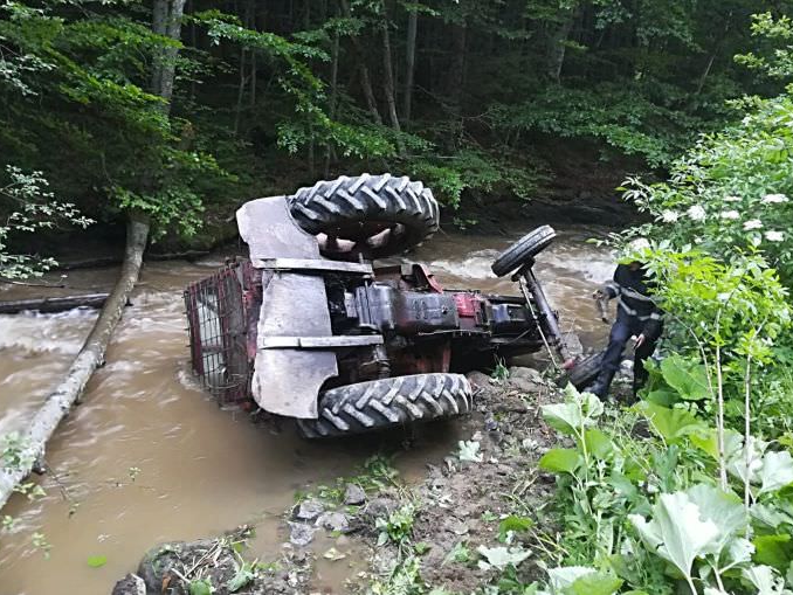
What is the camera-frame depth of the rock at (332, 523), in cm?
250.6
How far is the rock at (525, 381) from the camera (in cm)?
390.8
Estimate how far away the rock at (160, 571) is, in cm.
221.5
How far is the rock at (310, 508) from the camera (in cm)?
261.7
